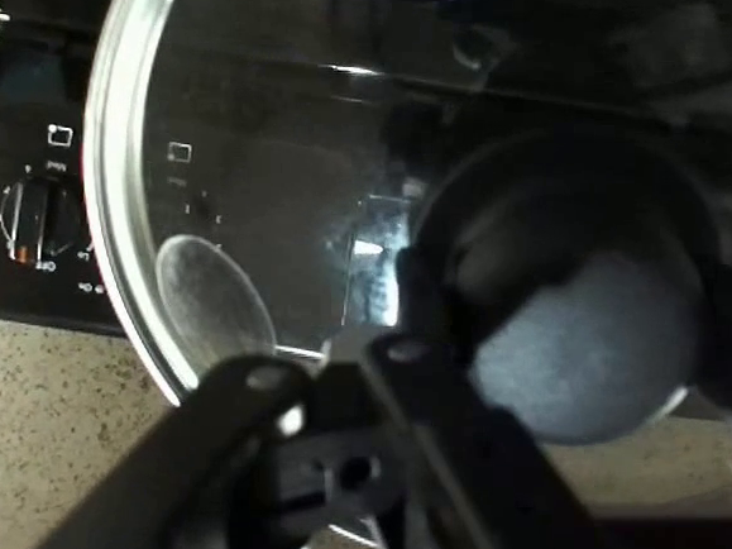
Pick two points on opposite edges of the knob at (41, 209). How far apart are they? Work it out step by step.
Actual span ≈ 5.9 cm
Opposite edges: (41, 176), (41, 268)
Span in pixels = 268 - 176 = 92 px
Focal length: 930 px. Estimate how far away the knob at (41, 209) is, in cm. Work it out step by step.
Depth = focal length · actual span / span in pixels = 930 · 5.9 / 92 = 59.6 cm
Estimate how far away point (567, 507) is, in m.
0.088
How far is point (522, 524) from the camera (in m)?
0.086
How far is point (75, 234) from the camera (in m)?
0.588
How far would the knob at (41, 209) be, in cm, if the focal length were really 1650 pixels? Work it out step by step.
Depth = focal length · actual span / span in pixels = 1650 · 5.9 / 92 = 105.8 cm
